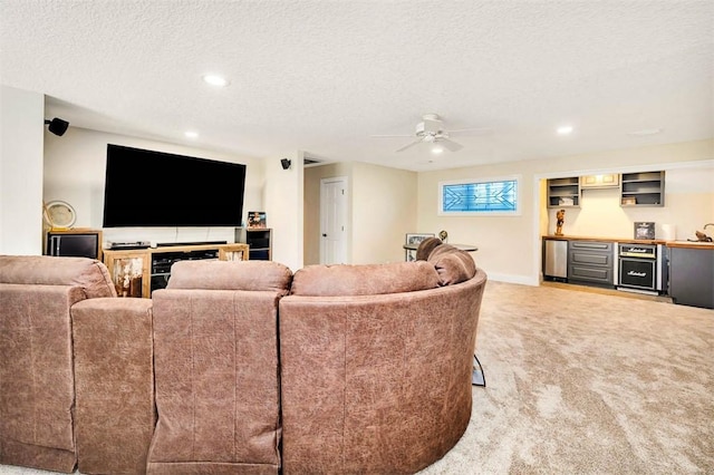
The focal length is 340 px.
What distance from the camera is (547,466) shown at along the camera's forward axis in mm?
1510

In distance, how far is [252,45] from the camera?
7.08ft

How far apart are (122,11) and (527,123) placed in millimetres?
3699

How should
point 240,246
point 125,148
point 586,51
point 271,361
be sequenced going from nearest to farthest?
point 271,361 → point 586,51 → point 125,148 → point 240,246

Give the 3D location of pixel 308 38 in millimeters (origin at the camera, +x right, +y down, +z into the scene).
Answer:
(-298, -1223, 2076)

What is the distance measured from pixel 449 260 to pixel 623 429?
133 cm

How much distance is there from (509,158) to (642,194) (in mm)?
2199

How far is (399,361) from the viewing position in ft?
4.50

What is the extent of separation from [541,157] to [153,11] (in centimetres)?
576

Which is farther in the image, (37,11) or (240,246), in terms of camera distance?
(240,246)

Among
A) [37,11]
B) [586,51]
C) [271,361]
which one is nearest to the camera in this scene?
[271,361]

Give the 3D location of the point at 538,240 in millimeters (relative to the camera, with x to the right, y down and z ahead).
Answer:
(3145, 48, 5863)

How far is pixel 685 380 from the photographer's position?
92.7 inches

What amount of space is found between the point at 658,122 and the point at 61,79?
5740 mm

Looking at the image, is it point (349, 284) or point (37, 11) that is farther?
point (37, 11)

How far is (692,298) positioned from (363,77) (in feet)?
17.2

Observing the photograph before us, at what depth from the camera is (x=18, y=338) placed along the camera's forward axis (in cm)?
143

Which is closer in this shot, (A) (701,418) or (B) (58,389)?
(B) (58,389)

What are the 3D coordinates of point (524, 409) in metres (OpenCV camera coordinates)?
(0.98, 1.01, 1.97)

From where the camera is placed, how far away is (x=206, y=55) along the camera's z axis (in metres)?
2.29

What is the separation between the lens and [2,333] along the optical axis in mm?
1438

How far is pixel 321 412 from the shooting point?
4.40 ft

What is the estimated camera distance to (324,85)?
278 cm
